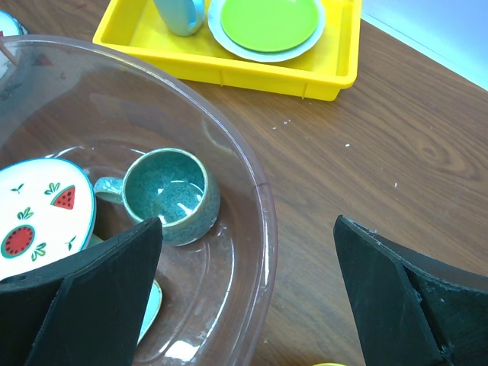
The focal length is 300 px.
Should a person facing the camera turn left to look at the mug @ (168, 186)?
no
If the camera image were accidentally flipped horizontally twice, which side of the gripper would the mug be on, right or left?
left
